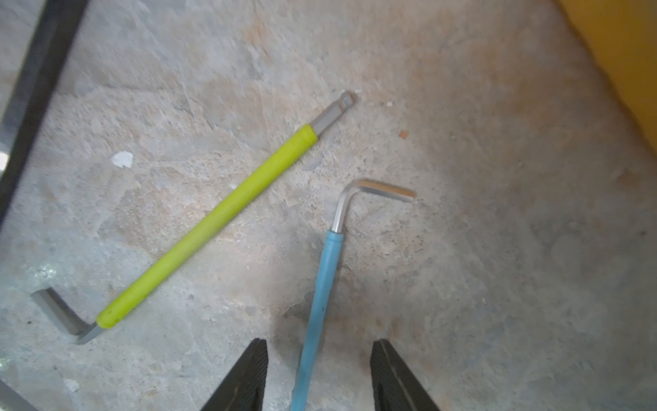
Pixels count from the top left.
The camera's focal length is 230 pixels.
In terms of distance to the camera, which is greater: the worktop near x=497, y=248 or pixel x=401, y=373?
worktop near x=497, y=248
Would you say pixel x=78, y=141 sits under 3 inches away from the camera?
nope
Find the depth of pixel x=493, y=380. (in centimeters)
10.5
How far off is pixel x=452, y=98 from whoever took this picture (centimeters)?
9.0
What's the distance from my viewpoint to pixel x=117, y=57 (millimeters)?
95
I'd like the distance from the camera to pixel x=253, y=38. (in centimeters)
9.1
